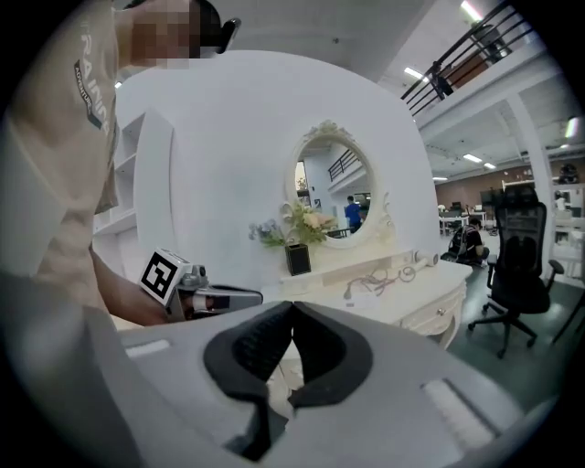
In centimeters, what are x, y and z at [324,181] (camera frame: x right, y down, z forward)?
(17.7, -29.5, 76.1)

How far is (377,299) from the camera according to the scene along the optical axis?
429 millimetres

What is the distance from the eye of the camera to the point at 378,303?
40.6cm

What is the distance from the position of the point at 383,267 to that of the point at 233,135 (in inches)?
44.36

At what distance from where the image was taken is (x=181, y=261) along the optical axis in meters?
0.178

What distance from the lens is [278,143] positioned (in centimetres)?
69.9

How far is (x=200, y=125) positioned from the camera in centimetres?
66.9

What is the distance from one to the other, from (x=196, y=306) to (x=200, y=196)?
73.7cm

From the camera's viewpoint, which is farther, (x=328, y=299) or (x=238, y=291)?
(x=328, y=299)

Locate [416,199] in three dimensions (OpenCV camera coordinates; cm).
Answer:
(84.1, -22.5, 74.9)

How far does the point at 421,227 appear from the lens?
763 mm

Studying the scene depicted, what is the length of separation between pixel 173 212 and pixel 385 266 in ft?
4.165

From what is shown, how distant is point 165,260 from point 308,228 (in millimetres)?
518

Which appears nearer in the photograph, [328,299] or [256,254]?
[328,299]

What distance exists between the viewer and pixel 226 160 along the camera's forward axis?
2.278 ft

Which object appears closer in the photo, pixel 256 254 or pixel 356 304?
pixel 356 304

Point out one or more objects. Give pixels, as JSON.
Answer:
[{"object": "black office chair", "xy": [515, 274]}]

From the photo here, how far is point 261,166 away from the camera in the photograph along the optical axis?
705 mm
